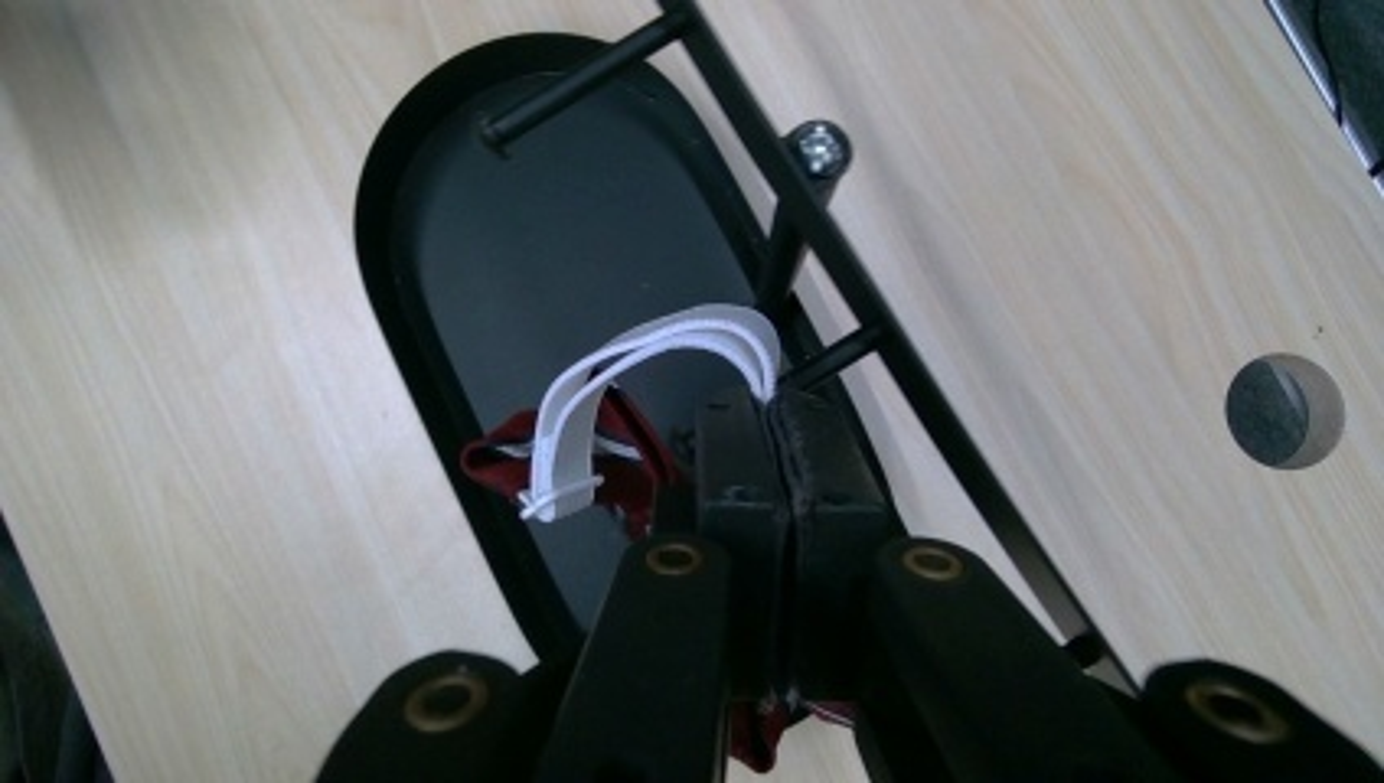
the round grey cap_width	5 centimeters
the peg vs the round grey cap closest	the peg
